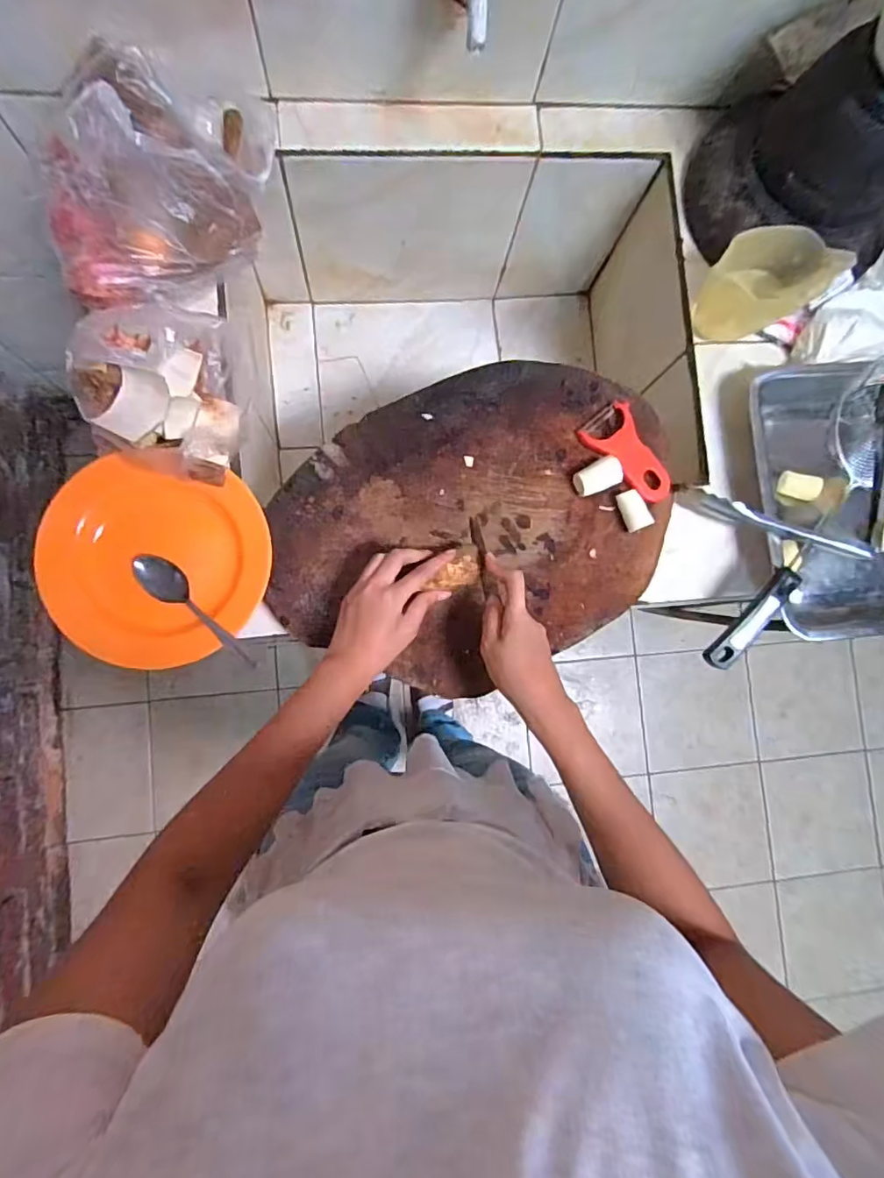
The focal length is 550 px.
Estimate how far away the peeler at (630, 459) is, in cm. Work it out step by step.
Edge pixels: (578, 432), (670, 494)
Physical span across the line of sight ≈ 11.9 cm
Span in the image = √((670 − 578)² + (494 − 432)²) = 111 px
Distance from the camera = focal length × physical span ÷ span in the image = 550 × 11.9 ÷ 111 = 59.0 cm
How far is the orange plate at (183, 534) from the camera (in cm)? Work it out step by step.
Edge pixels: (33, 562), (271, 562)
Physical span across the line of sight ≈ 23.3 cm
Span in the image = 271 − 33 = 238 px
Distance from the camera = focal length × physical span ÷ span in the image = 550 × 23.3 ÷ 238 = 53.8 cm
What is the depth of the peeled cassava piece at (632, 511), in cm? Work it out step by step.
Edge pixels: (624, 490), (642, 529)
Physical span across the line of sight ≈ 4.5 cm
Span in the image = √((642 − 624)² + (529 − 490)²) = 43 px
Distance from the camera = focal length × physical span ÷ span in the image = 550 × 4.5 ÷ 43 = 57.6 cm
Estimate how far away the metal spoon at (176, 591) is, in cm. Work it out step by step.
Edge pixels: (134, 578), (254, 661)
Physical span across the line of sight ≈ 14.3 cm
Span in the image = √((254 − 134)² + (661 − 578)²) = 146 px
Distance from the camera = focal length × physical span ÷ span in the image = 550 × 14.3 ÷ 146 = 53.9 cm
